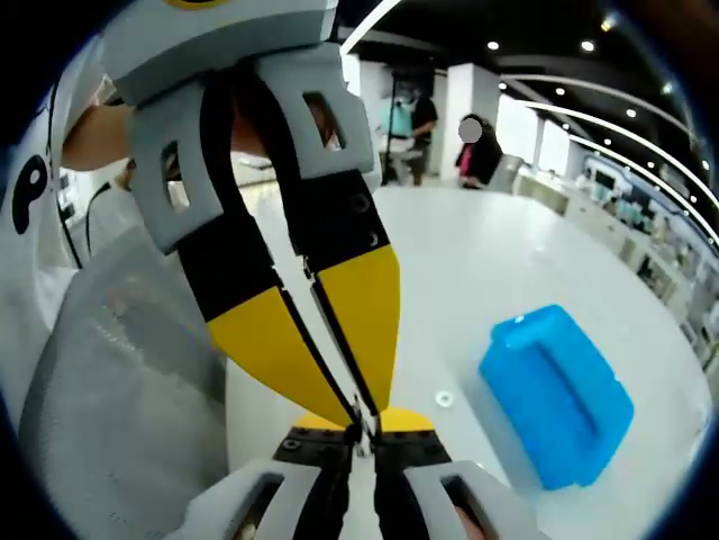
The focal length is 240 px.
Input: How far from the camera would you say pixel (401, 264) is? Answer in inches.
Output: 14.0
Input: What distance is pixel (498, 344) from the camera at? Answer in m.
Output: 0.178
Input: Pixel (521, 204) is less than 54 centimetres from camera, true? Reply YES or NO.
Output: NO
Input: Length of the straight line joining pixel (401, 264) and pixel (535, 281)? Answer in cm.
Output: 24.6
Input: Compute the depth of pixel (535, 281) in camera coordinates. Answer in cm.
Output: 33.9
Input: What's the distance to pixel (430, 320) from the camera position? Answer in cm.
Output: 26.6
